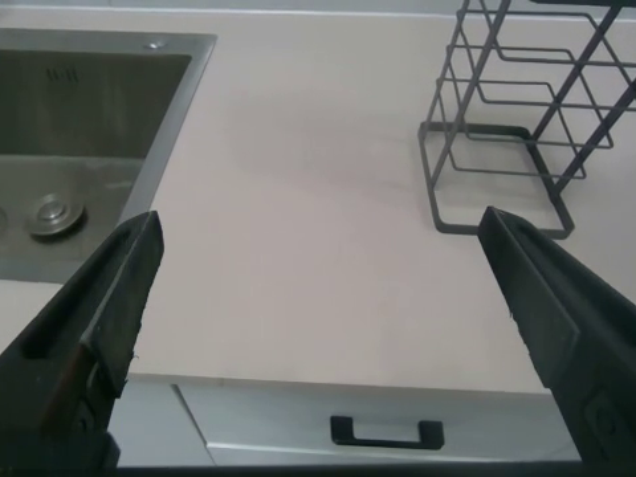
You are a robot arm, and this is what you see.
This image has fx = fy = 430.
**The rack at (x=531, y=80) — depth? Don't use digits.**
fifty-seven centimetres

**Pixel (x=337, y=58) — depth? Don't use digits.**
fifty-eight centimetres

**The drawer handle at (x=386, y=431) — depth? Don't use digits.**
forty-two centimetres

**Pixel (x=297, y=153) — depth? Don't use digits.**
forty-five centimetres

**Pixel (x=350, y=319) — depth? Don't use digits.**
thirty-three centimetres

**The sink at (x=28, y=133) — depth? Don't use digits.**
sixty-seven centimetres

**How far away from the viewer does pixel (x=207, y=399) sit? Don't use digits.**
thirty-five centimetres

